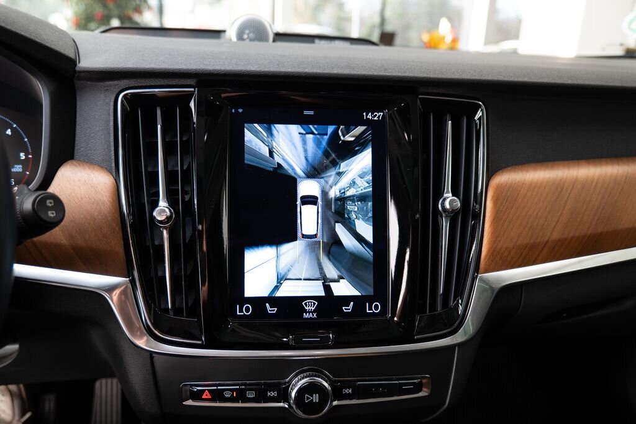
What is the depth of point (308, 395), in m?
0.357
